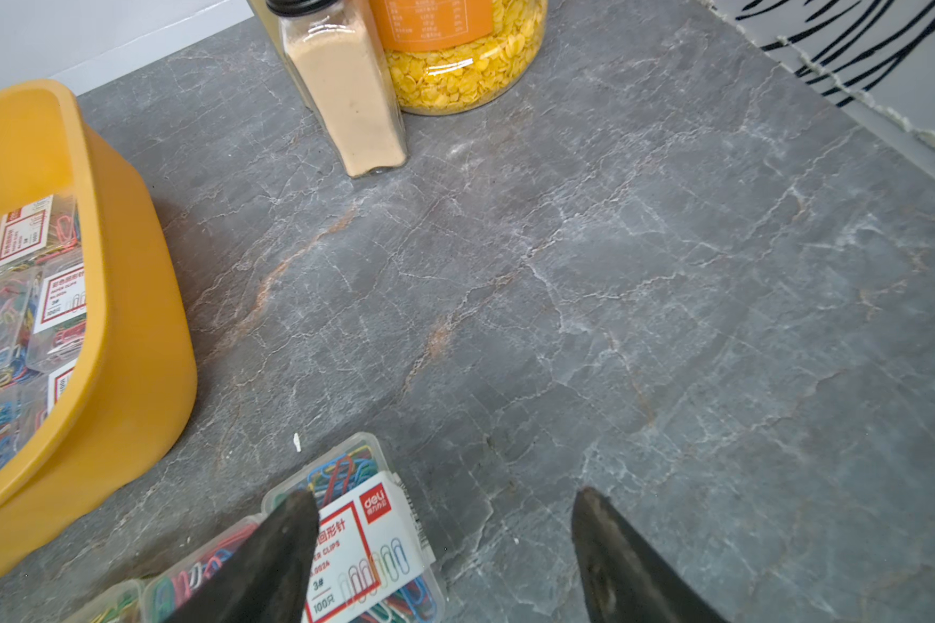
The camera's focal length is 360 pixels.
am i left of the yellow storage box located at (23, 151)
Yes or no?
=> No
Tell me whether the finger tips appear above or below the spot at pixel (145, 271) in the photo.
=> Below
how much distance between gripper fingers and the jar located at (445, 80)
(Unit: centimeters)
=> 21.7 cm
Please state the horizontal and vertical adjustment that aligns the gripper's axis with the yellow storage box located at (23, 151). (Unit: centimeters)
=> Left by 27.5 cm / up by 6.6 cm
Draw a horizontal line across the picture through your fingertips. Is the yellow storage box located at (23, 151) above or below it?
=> Above
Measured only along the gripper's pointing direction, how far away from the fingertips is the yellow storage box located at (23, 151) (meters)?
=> 0.184 m
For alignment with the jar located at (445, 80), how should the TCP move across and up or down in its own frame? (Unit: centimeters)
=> Left by 0.1 cm / up by 10.3 cm
